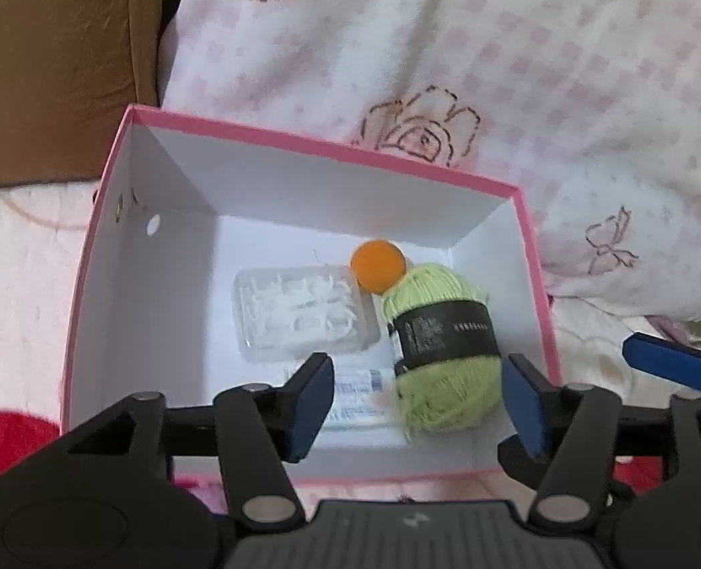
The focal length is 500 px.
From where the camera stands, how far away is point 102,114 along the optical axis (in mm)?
302

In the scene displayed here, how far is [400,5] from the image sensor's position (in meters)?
0.27

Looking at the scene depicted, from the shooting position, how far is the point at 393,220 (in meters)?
0.39

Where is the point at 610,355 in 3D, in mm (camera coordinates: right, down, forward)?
(260, 77, 455)

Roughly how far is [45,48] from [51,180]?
114 millimetres

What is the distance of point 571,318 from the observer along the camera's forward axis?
45.9 centimetres

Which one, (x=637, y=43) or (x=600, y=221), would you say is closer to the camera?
(x=637, y=43)

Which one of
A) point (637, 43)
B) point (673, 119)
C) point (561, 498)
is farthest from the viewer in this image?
point (673, 119)

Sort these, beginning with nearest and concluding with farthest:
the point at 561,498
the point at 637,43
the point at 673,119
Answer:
1. the point at 561,498
2. the point at 637,43
3. the point at 673,119

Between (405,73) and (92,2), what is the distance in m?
0.21

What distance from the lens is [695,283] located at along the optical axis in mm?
435

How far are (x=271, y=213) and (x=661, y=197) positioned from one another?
341 millimetres

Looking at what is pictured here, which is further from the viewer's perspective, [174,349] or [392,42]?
[174,349]

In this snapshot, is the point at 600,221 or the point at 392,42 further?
the point at 600,221

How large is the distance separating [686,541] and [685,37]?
384mm

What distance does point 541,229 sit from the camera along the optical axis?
15.63 inches

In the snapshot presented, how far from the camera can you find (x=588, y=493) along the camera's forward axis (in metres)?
0.06

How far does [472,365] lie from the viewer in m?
0.32

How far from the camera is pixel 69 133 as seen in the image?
300 mm

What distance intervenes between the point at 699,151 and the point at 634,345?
0.27 m

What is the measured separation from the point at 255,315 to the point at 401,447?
0.14m

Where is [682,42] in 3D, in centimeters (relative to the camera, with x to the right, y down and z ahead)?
(24.8, -18.2, 28.5)

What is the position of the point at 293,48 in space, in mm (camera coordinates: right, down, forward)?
(-39, -149, 294)
